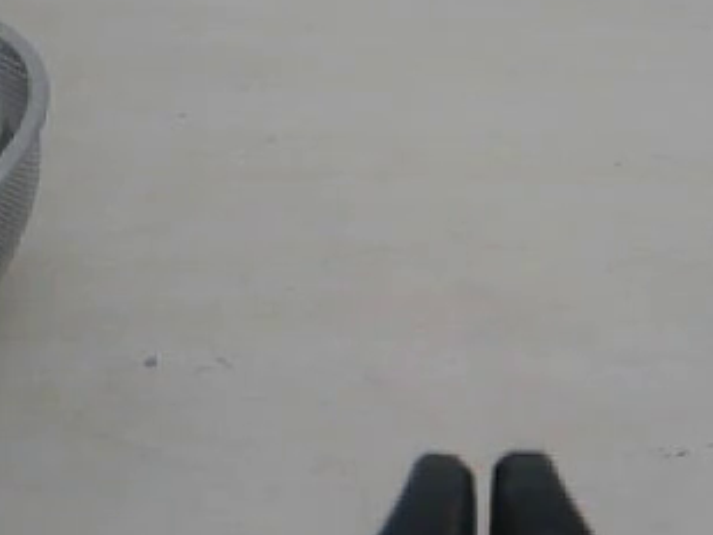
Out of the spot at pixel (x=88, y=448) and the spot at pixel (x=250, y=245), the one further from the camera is the spot at pixel (x=250, y=245).
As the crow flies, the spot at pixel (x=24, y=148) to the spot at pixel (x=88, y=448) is 9 centimeters.
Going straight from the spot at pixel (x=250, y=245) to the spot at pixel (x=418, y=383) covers 10 centimeters.
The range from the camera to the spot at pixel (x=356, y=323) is 40 centimeters.
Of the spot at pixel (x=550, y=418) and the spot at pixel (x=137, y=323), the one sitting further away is the spot at pixel (x=137, y=323).
